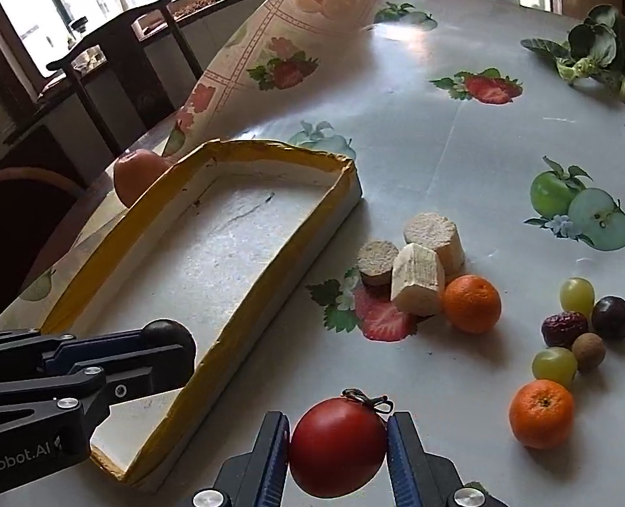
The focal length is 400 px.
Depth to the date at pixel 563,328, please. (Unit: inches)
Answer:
roughly 7.7 inches
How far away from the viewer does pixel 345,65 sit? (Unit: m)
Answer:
roughly 0.465 metres
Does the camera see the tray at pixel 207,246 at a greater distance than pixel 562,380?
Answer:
yes
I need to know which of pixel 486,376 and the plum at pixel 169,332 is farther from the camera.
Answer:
pixel 486,376
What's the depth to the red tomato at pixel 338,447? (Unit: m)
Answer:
roughly 0.103 metres
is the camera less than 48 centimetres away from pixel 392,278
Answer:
yes
